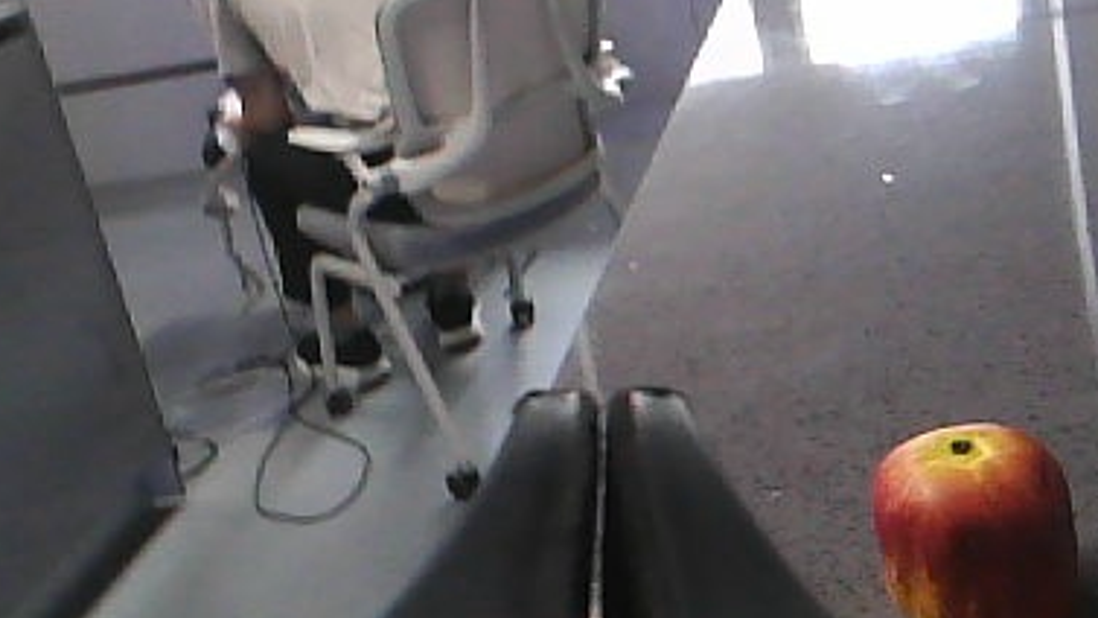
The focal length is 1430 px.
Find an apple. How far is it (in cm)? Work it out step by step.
Pixel: (971, 499)
Edges: (884, 552), (1072, 525)
Span in the image = √((1072 − 884)² + (552 − 525)²) = 190 px
True span ≈ 6.1 cm
Depth = focal length × true span / span in the image = 1430 × 6.1 / 190 = 45.9 cm
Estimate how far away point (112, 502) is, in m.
2.391
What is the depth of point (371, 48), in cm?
240.1
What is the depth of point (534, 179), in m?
2.393
